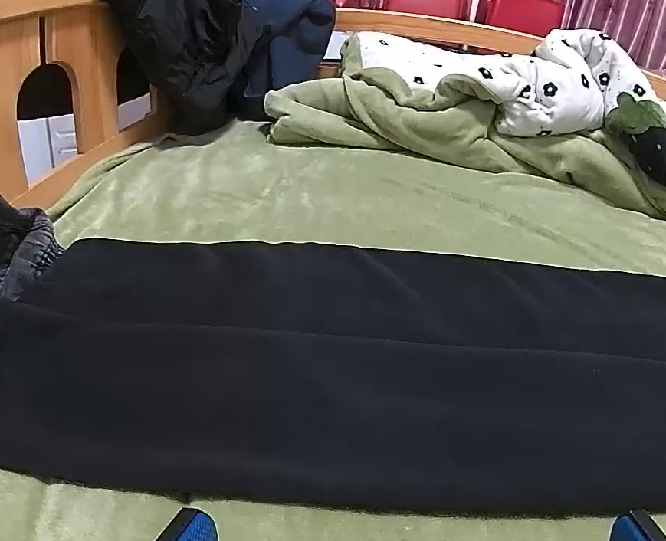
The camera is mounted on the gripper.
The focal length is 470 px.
Depth check: which is nearer the camera, the point at column 281, row 311 or the point at column 411, row 22?
A) the point at column 281, row 311
B) the point at column 411, row 22
A)
Which sits closer to the camera, the point at column 273, row 176 or the point at column 221, row 458, in this frame?
A) the point at column 273, row 176
B) the point at column 221, row 458
B)
Distance from camera: which is greater, the point at column 568, row 465 or the point at column 69, row 302?
A) the point at column 568, row 465
B) the point at column 69, row 302
B)
Check whether the distance from the camera to the point at column 427, row 527 exceeds 100 millimetres.
A) Yes
B) No
A)
Estimate the real-world distance between the point at column 427, row 527 and the point at column 69, row 302.
A) 367 millimetres
B) 258 millimetres
A)
